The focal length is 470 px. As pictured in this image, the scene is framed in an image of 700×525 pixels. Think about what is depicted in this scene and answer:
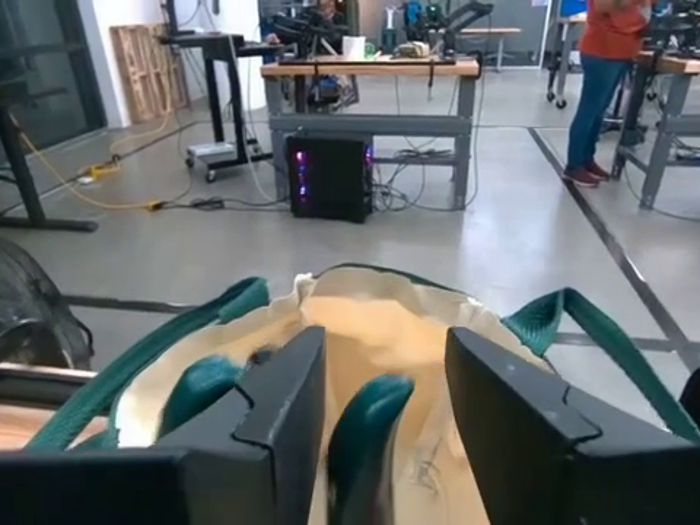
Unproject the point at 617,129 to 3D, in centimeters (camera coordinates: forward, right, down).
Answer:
(400.2, 228.3, -113.8)

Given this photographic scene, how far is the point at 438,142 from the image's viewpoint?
10.934 feet

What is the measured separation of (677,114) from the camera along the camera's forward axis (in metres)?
2.794

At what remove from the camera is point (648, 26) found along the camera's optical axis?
291.2 centimetres

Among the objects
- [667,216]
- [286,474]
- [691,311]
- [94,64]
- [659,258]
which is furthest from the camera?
[94,64]

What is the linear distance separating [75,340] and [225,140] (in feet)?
8.213

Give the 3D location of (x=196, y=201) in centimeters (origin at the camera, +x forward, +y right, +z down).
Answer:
(316.2, -103.1, -40.6)

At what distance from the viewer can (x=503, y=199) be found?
310.5cm

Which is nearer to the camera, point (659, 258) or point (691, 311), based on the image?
point (691, 311)

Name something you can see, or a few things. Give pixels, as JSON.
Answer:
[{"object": "pruning shear", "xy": [369, 423]}]

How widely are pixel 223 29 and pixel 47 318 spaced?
2681 mm

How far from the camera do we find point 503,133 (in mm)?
4564

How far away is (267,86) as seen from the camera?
294.7 cm

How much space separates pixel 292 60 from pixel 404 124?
0.815 meters

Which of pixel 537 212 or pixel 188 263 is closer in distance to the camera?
pixel 188 263

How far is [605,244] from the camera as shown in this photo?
8.244ft

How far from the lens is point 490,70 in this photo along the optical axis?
612.4 cm

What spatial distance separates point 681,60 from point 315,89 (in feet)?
6.938
